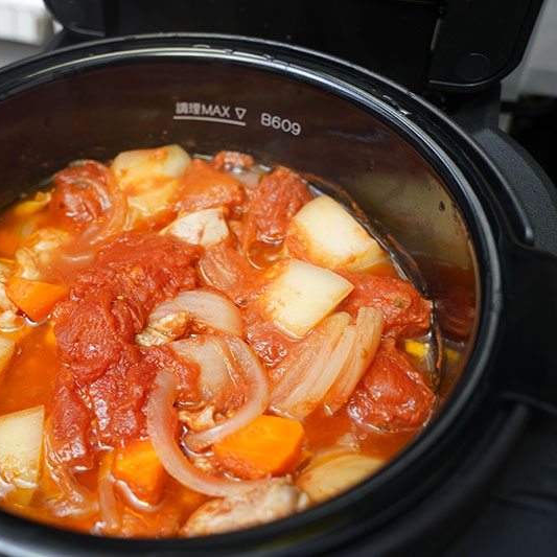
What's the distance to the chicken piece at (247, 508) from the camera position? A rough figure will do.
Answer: about 33 centimetres
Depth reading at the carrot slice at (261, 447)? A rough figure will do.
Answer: about 36 centimetres
